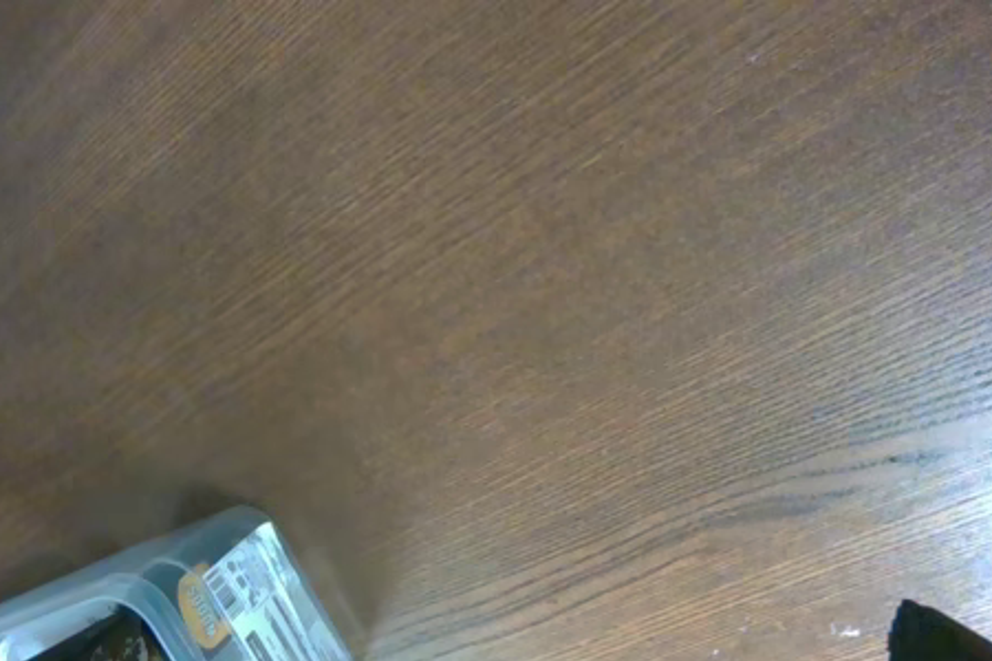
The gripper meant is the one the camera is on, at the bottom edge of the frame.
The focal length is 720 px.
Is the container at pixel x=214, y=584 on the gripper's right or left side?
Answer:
left
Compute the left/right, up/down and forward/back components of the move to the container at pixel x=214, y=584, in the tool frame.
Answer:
114 mm to the left, then 123 mm down, then 162 mm forward
